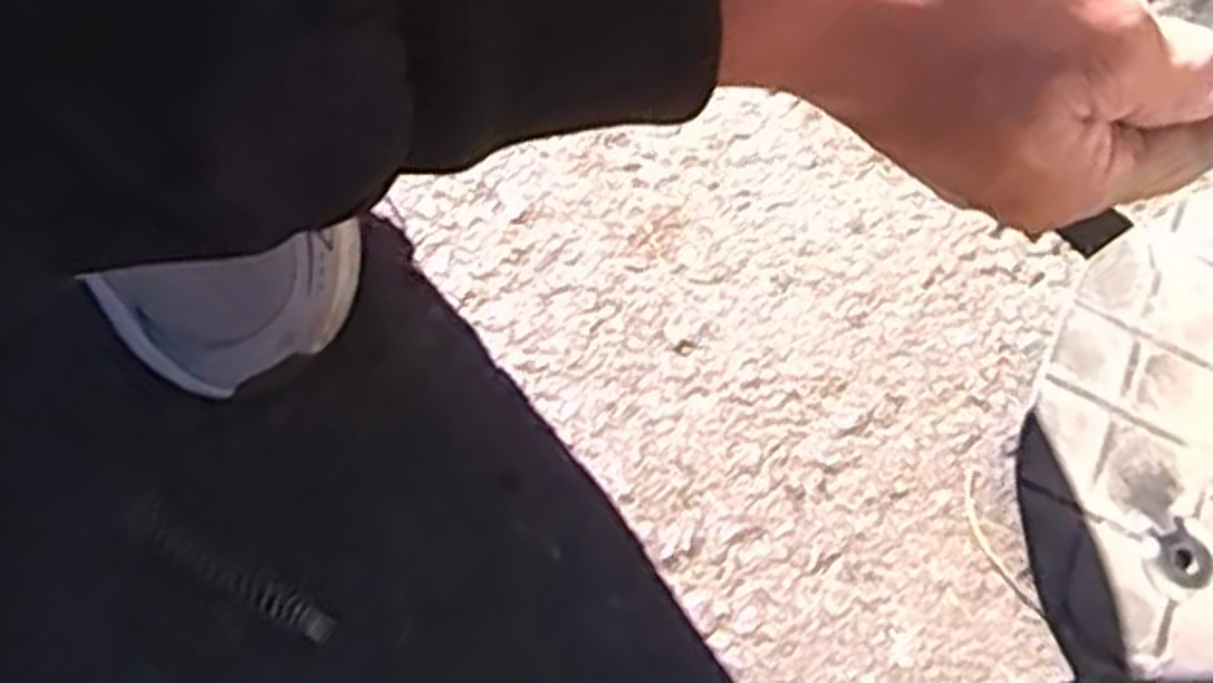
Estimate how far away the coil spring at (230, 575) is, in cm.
47.1
